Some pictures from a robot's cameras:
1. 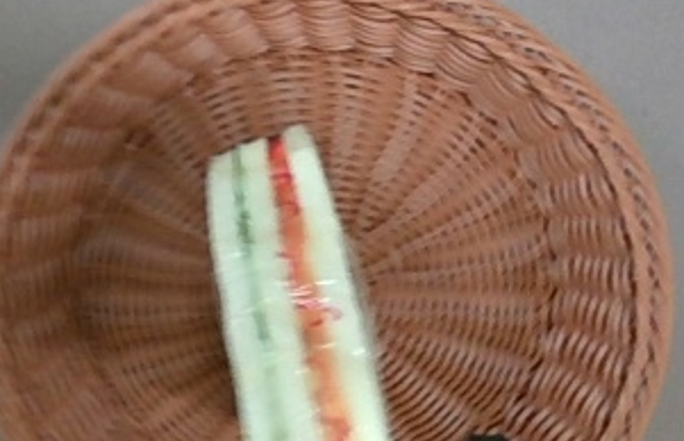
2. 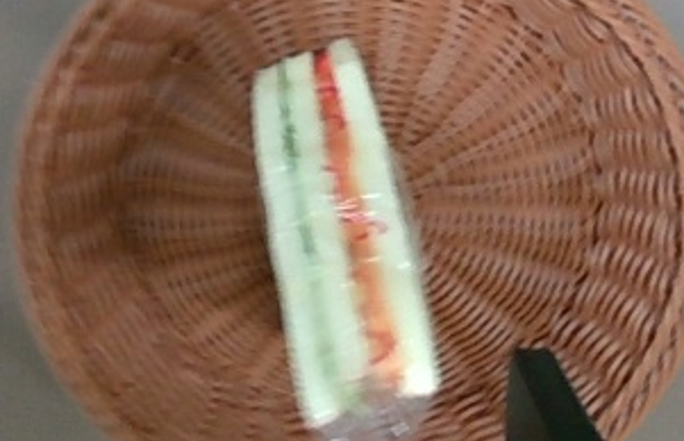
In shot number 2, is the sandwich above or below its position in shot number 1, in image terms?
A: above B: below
A
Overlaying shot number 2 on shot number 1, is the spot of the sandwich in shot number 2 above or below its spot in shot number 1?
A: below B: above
B
